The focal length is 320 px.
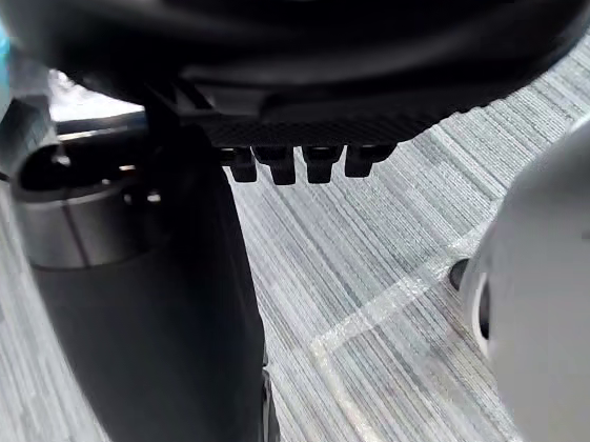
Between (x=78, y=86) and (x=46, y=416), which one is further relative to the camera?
(x=46, y=416)

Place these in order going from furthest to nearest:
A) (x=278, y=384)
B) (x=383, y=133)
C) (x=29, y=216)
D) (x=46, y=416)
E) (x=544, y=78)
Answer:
(x=46, y=416)
(x=278, y=384)
(x=544, y=78)
(x=383, y=133)
(x=29, y=216)

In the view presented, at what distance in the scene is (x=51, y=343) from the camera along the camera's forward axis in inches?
35.95

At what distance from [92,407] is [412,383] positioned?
564mm

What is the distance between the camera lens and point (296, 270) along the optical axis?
24.68 inches

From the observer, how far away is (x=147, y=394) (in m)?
0.049

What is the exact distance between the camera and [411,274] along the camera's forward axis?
540mm

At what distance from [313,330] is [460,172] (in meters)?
0.380

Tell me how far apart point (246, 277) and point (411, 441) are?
1.957 ft

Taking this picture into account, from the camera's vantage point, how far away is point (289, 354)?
0.611 metres

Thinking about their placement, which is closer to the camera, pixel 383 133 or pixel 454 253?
pixel 383 133

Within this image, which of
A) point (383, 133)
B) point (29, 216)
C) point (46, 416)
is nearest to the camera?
point (29, 216)

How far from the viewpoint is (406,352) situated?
1.734 feet

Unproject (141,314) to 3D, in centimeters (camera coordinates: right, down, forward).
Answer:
(-2.2, 1.3, 4.5)

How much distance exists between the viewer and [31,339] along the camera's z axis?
0.960 metres

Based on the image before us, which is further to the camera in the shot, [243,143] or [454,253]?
[454,253]

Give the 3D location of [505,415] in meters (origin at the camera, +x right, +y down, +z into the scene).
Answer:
(0.310, 0.286, 0.464)

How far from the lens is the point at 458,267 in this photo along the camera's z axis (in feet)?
1.686

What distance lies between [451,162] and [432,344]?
30.2 cm

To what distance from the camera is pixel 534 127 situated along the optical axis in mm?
494

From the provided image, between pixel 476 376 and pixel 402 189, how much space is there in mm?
316

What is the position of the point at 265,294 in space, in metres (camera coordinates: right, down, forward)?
(-0.060, 0.152, 0.649)

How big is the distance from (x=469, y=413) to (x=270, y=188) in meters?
0.519
